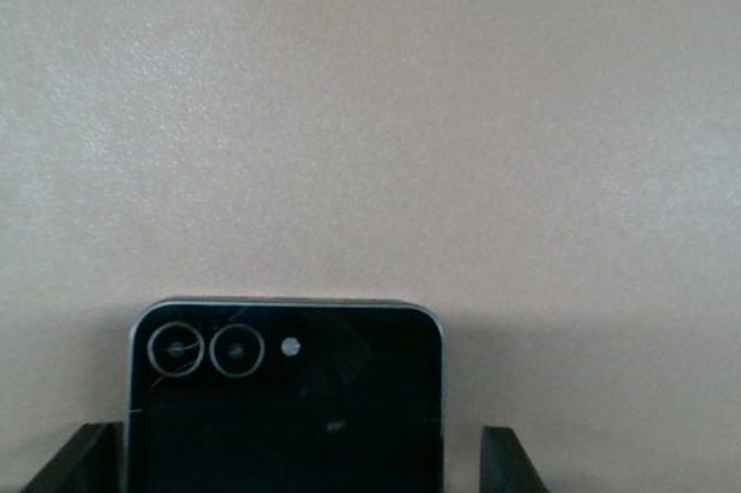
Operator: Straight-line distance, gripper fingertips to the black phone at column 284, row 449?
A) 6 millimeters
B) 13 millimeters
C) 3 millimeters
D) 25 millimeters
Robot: D) 25 millimeters
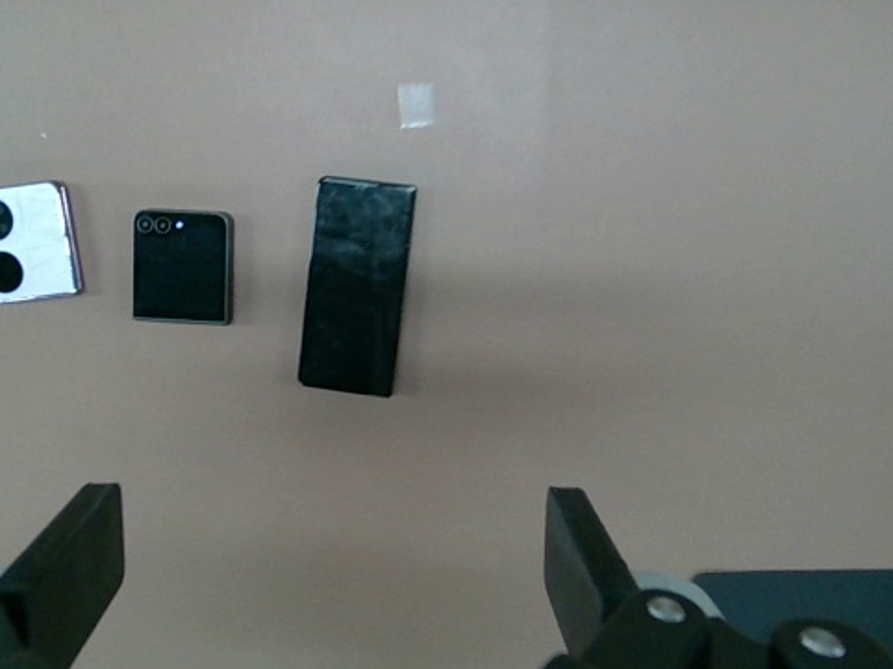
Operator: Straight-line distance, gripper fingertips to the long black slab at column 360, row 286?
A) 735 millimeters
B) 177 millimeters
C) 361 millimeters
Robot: C) 361 millimeters
